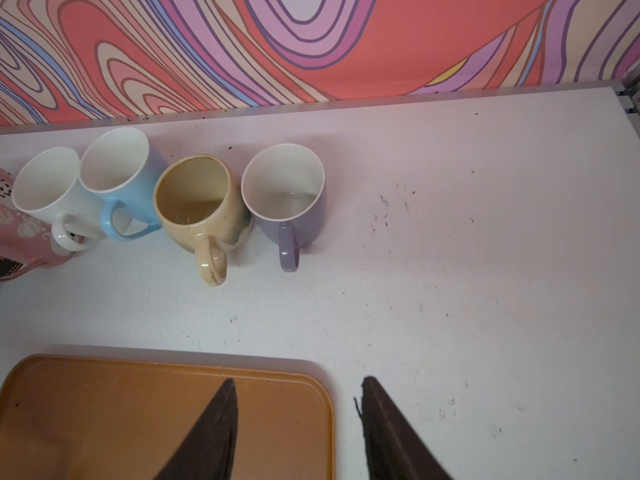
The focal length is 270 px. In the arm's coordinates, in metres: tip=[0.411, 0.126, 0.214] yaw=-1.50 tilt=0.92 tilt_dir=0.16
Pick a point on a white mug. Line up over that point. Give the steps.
White mug: pixel (50, 167)
Spot straight below the gripper: (322, 384)
Error right in the image ≈ -0.310 m
Error up in the image ≈ 0.212 m
Image right, in the arm's axes = (cos(yaw), sin(yaw)) = (cos(-1.50), sin(-1.50)) = (0.071, -0.997)
Image up, in the arm's axes = (-sin(yaw), cos(yaw)) = (0.997, 0.071)
Move = error right * image right + error up * image up = -0.310 * (0.071, -0.997) + 0.212 * (0.997, 0.071) = (0.189, 0.324) m
New position = tip + move = (0.411, 0.126) + (0.189, 0.324) = (0.600, 0.450) m
Length of the move = sqrt(0.189^2 + 0.324^2) = 0.375 m
Lined up before the move (within 0.02 m)? 0.375 >= 0.02, so no
